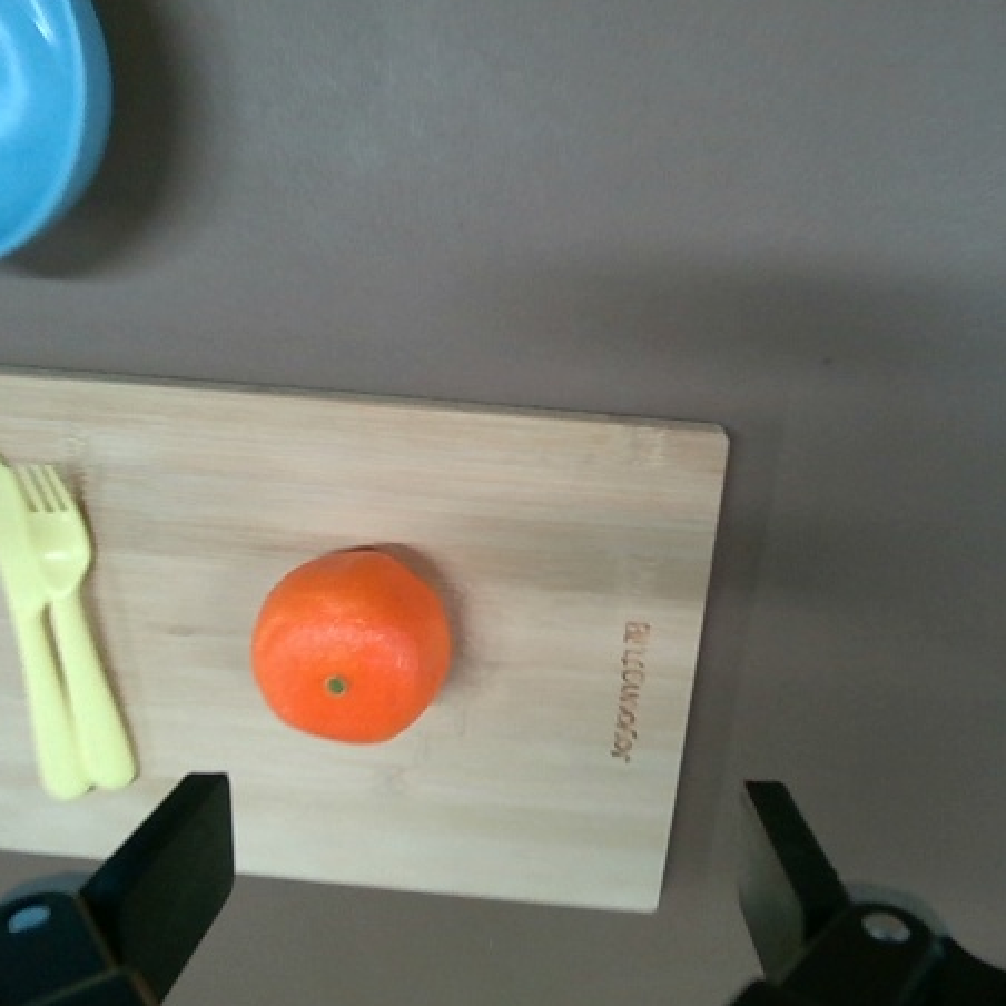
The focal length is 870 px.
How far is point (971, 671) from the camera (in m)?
0.378
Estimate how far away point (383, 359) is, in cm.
34.4
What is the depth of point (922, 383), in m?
0.339
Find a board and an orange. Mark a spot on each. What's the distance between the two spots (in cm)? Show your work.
Board: pixel (561, 530), depth ≈ 35.1 cm
Orange: pixel (352, 630), depth ≈ 31.1 cm
Gap in the image plane ≈ 8.4 cm
Depth gap = 35.1 - 31.1 = 4.0 cm
Distance = √(gap in the image plane² + depth gap²) = √(8.4² + 4.0²) = 9.3 cm
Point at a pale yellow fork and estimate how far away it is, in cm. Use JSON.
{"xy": [56, 524], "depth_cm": 35.5}
